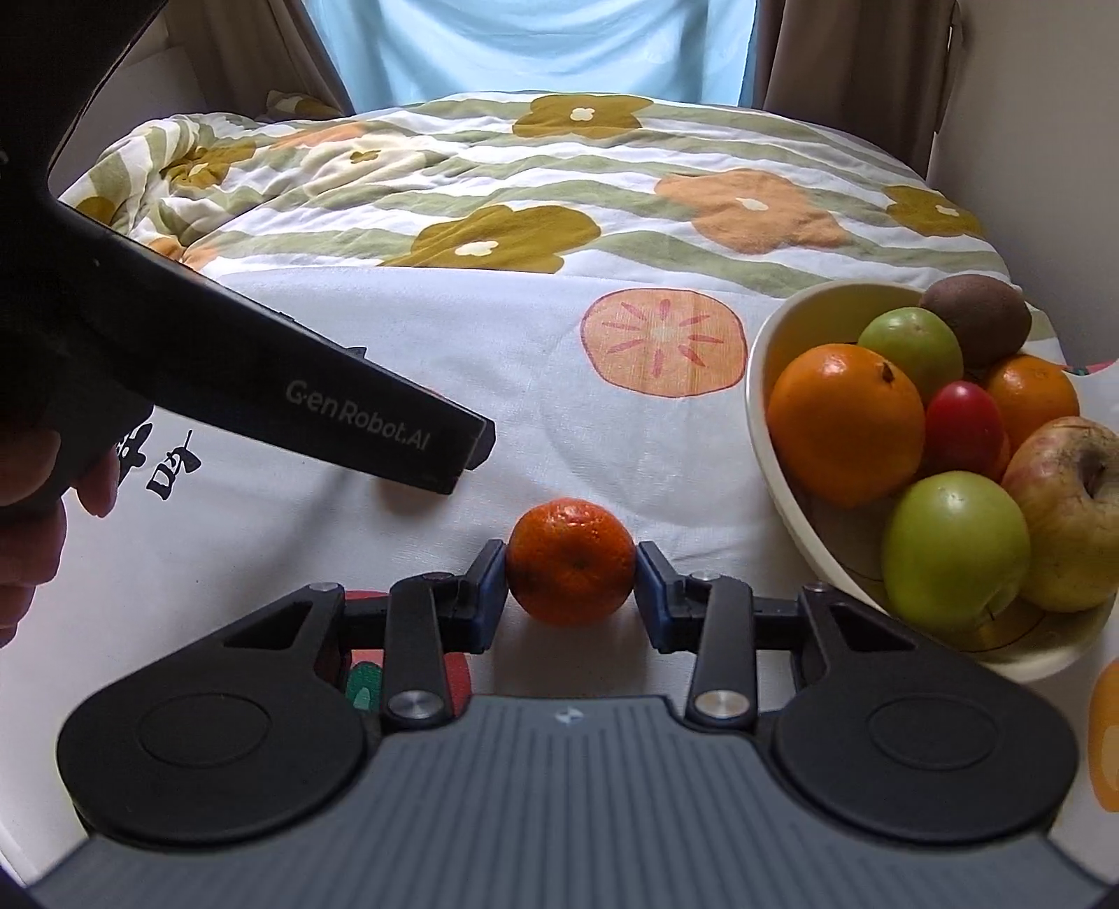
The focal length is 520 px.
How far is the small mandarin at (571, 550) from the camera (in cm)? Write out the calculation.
Real size ≈ 3.4 cm
Edges: (571, 498), (571, 626)
Apparent size = 626 - 498 = 128 px
Depth = focal length · real size / apparent size = 520 · 3.4 / 128 = 13.8 cm
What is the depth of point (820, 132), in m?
0.906
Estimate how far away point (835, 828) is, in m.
0.034
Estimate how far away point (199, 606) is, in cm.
16.2
